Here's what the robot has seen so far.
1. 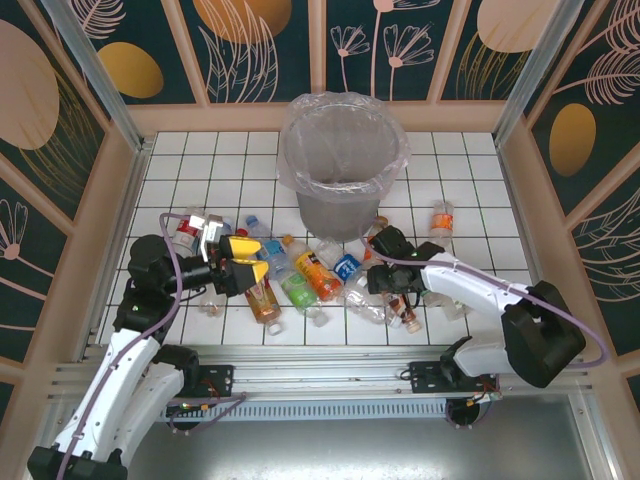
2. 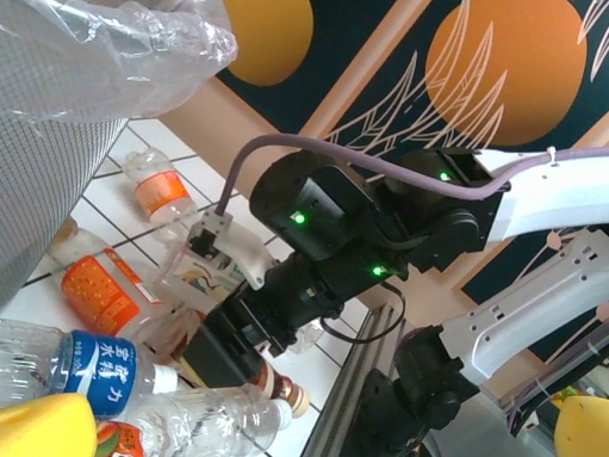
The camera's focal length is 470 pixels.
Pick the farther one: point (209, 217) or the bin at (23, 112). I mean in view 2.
point (209, 217)
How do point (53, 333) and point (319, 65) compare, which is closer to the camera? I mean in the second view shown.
point (53, 333)
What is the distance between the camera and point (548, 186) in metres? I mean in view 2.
~0.345 m
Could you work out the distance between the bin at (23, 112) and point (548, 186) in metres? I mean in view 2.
~0.337 m
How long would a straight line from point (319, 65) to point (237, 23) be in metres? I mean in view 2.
~0.162 m
